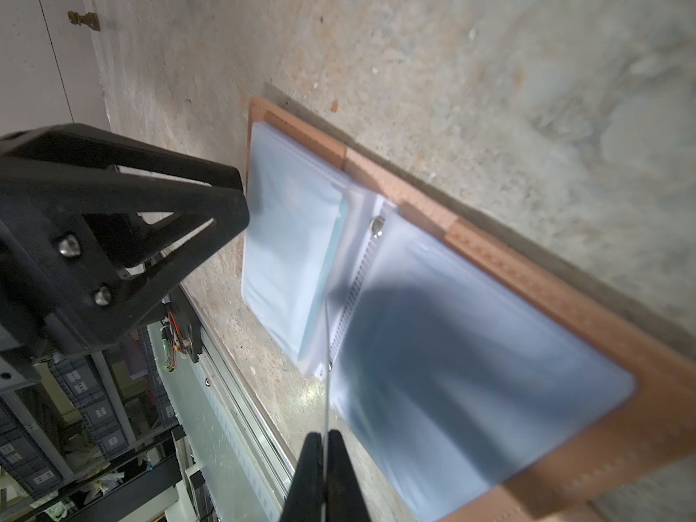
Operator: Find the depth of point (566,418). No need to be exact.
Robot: about 7 centimetres
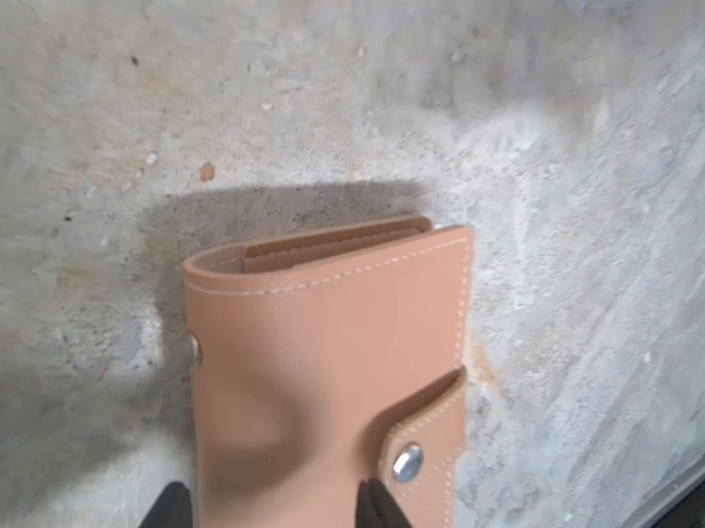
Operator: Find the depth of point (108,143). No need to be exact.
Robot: about 8 centimetres
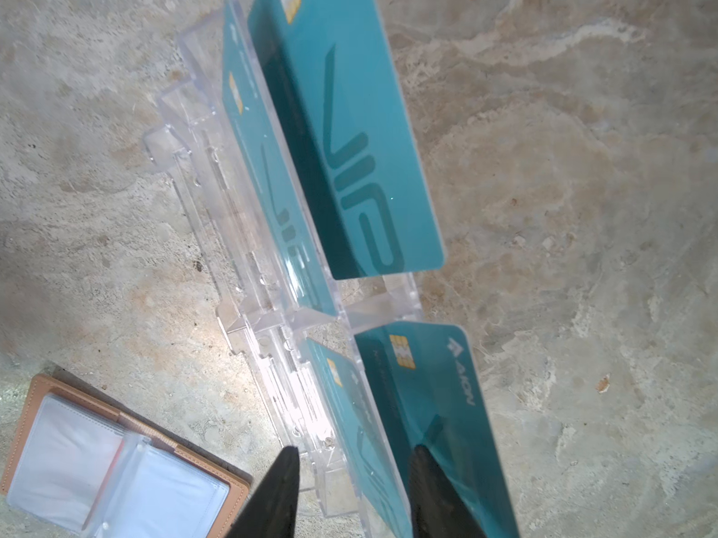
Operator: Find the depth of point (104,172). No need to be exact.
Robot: about 18 centimetres
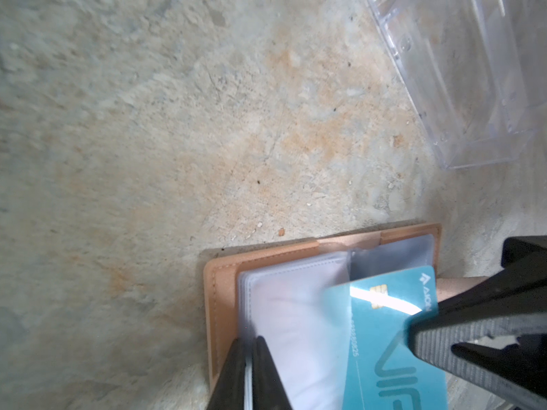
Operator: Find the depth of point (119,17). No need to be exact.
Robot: about 7 centimetres
